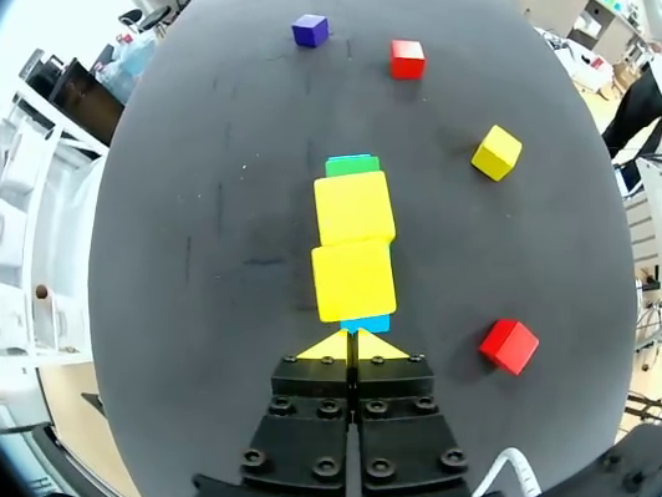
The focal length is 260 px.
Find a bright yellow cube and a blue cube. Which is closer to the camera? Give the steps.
Bright yellow cube: at (352, 202), depth ≈ 11.3 cm
Blue cube: at (310, 30), depth ≈ 22.4 cm
Depths: 11.3 < 22.4
Closer to the camera: bright yellow cube
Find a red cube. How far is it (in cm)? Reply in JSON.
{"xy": [509, 344], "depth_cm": 14.9}
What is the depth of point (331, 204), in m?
0.113
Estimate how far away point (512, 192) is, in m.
0.203
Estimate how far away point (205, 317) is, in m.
0.187
